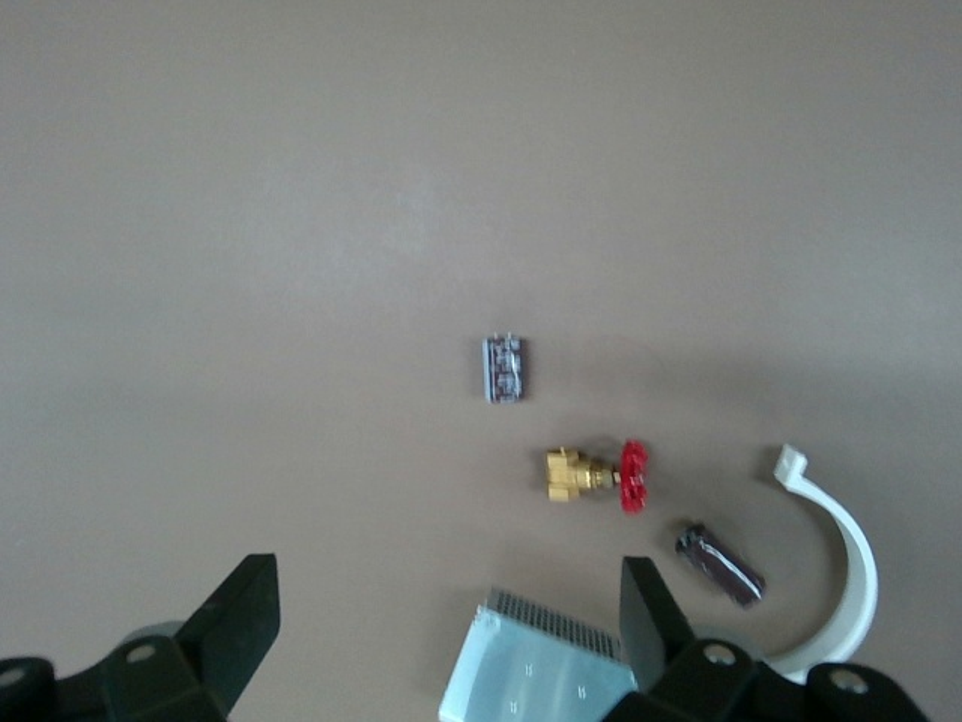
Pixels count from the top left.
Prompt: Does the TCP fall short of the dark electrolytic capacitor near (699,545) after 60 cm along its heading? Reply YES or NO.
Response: NO.

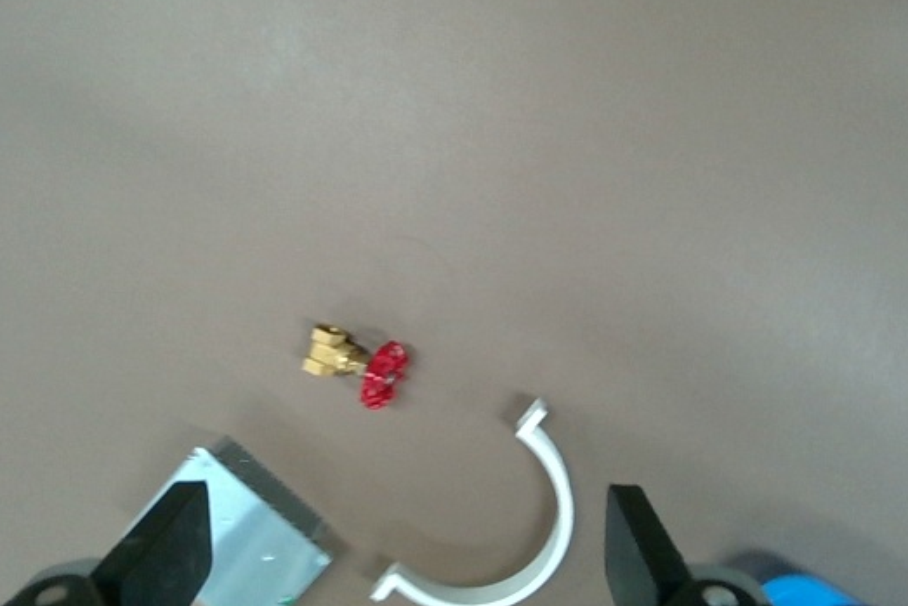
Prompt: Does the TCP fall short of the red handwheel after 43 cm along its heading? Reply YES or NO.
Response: NO.

